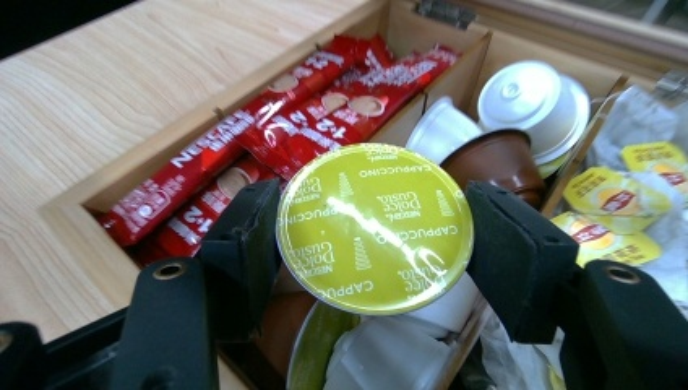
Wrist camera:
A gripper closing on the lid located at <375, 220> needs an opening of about 4.9 centimeters.
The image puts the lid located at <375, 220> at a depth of 8.7 centimeters.
